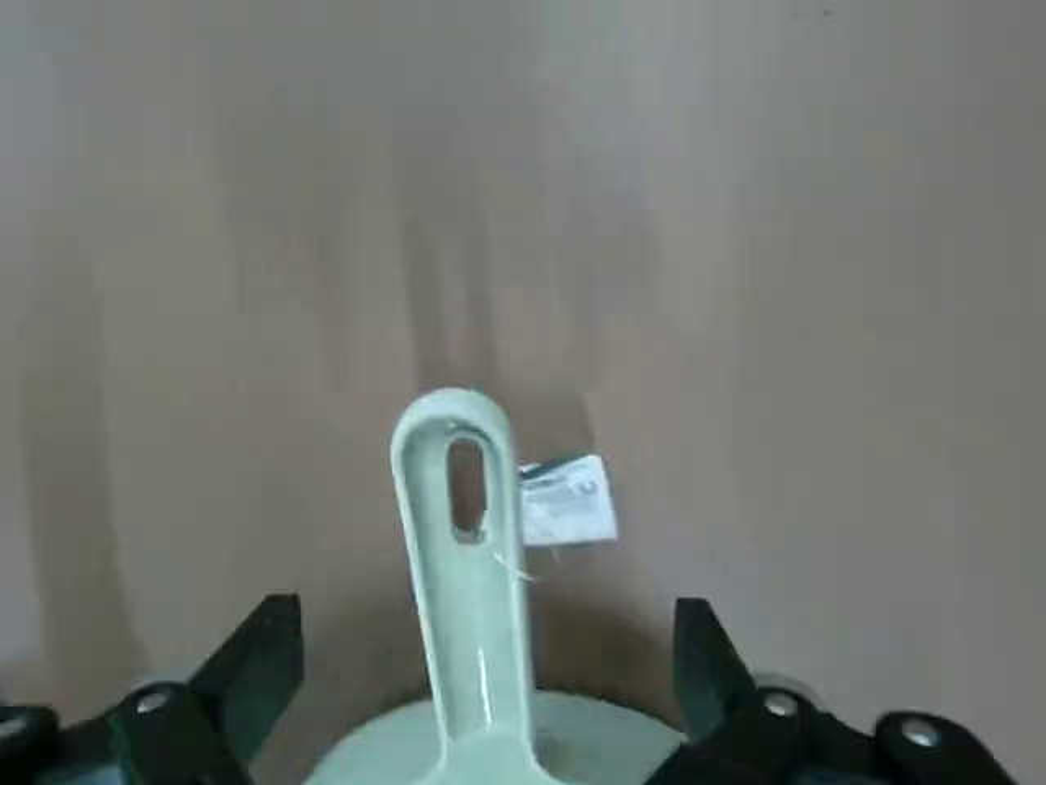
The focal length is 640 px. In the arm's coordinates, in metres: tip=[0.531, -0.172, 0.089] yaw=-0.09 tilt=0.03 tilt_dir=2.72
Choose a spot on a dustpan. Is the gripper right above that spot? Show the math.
Dustpan: pixel (487, 728)
Where the gripper would land: (502, 562)
Error right in the image ≈ -0.006 m
Error up in the image ≈ -0.062 m
Image right, in the arm's axes = (cos(yaw), sin(yaw)) = (cos(-0.09), sin(-0.09)) = (0.996, -0.090)
Image up, in the arm's axes = (-sin(yaw), cos(yaw)) = (0.090, 0.996)
Move = error right × image right + error up × image up = -0.006 × (0.996, -0.090) + (-0.062) × (0.090, 0.996) = (-0.012, -0.061) m
New position = tip + move = (0.531, -0.172) + (-0.012, -0.061) = (0.519, -0.233) m
Distance to move = √((-0.012)² + (-0.061)²) = 0.062 m
Lined up (within 0.02 m)? 0.062 ≥ 0.02, so no
